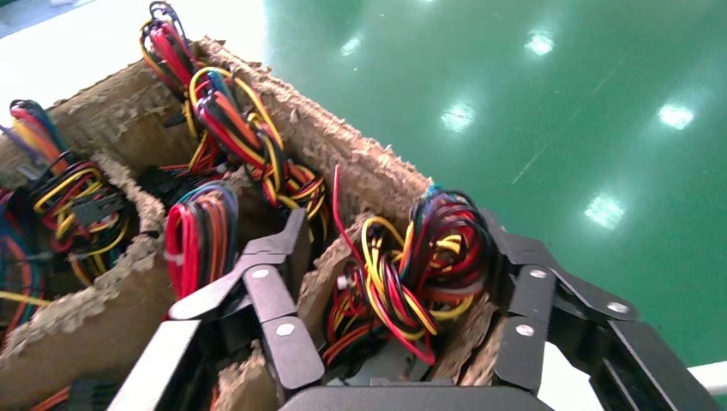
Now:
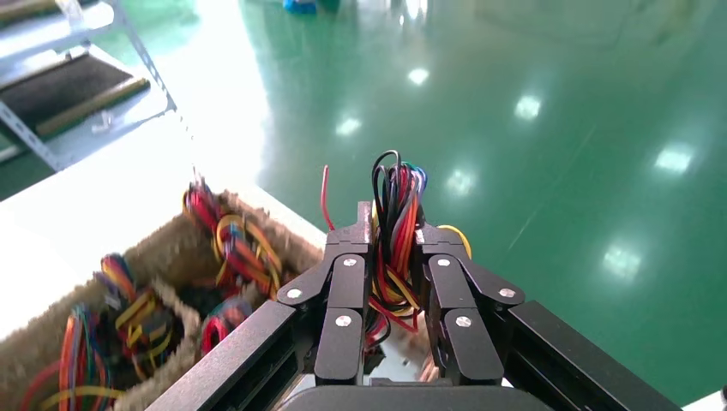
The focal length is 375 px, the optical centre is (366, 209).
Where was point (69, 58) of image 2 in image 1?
out of view
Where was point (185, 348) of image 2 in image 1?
[139, 246]
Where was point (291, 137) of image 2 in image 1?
[285, 39]
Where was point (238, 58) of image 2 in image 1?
out of view
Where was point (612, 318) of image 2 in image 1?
[605, 262]
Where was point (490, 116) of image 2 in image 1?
[509, 37]
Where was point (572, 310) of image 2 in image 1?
[566, 251]
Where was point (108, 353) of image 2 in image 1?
[35, 246]
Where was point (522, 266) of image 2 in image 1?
[522, 202]
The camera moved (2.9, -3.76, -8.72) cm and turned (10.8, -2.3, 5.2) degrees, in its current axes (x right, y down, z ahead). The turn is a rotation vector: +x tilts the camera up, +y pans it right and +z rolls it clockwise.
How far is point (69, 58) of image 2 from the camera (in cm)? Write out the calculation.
In image 1: out of view, so can't triangulate
Depth by eye ≈ 169.1 cm
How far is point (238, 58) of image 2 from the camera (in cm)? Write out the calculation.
In image 1: out of view, so can't triangulate
Depth by eye ≈ 240.1 cm
